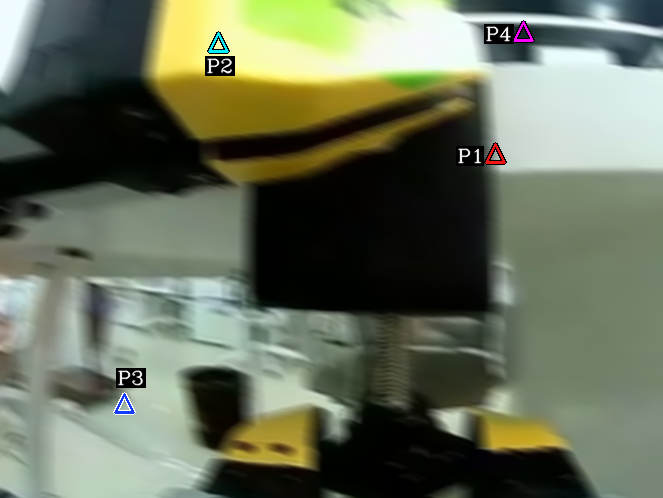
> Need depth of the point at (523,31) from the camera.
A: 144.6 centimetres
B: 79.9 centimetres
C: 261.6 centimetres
C
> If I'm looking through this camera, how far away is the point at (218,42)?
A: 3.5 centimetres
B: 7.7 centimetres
A
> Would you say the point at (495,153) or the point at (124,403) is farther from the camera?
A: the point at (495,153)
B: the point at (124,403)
B
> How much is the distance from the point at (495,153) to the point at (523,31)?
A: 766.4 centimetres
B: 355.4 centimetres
B
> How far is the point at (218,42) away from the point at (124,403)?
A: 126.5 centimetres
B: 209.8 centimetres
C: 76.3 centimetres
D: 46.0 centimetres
B
